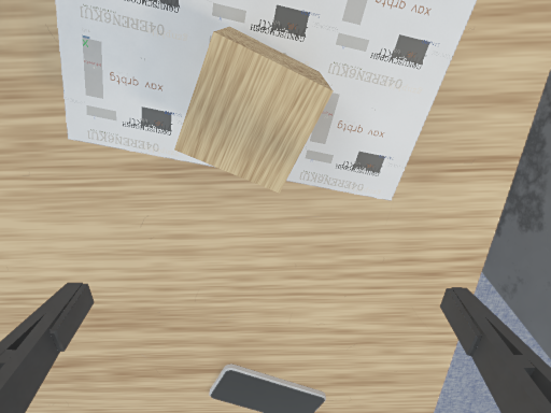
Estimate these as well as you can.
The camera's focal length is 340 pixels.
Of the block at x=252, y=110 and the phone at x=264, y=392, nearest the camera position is the block.
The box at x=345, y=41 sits 17.5 cm from the camera.
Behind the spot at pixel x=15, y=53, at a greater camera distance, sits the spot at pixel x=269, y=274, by 10.4 cm.
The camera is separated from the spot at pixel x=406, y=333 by 40.1 cm.
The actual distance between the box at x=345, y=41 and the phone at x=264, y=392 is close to 42.3 cm.
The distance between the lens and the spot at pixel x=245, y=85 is 13.7 cm.
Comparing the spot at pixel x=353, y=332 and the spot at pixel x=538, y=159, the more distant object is the spot at pixel x=538, y=159.
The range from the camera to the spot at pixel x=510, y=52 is 25.3 cm.
